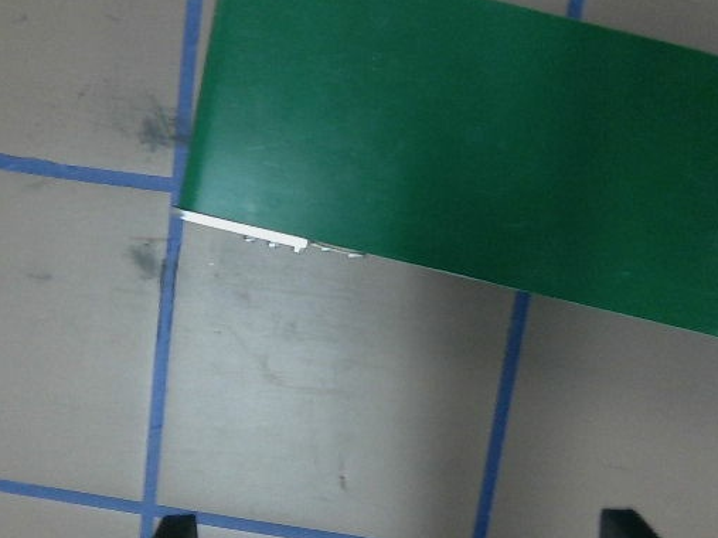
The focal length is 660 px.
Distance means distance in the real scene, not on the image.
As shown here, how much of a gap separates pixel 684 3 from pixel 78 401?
0.486 meters

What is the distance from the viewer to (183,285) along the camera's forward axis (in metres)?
0.450

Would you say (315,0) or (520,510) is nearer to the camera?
(315,0)

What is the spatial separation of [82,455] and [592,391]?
366 mm

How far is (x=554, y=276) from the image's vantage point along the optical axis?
373 millimetres

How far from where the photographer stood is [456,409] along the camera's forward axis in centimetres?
45.8

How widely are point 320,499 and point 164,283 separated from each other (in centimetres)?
19.0

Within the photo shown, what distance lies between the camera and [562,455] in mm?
461

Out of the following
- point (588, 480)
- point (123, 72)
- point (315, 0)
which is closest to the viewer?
point (315, 0)

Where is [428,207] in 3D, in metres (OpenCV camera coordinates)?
(0.039, -0.034, 0.369)

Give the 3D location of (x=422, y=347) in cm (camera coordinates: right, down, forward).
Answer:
(4.4, 5.4, 45.3)

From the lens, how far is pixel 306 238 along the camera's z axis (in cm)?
37.2

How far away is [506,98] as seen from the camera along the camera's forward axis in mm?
363

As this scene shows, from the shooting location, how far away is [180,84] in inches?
17.04

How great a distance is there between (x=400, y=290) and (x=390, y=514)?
0.538 ft

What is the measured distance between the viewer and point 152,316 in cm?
45.4

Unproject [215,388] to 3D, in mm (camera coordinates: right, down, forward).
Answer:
(-101, 85, 460)

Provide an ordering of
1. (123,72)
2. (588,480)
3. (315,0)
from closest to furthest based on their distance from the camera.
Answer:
(315,0) < (123,72) < (588,480)

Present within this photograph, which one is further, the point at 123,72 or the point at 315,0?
the point at 123,72

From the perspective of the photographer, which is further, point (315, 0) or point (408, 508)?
point (408, 508)

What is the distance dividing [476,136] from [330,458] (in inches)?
9.68

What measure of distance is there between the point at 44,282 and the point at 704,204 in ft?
1.383

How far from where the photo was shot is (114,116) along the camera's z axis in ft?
1.431
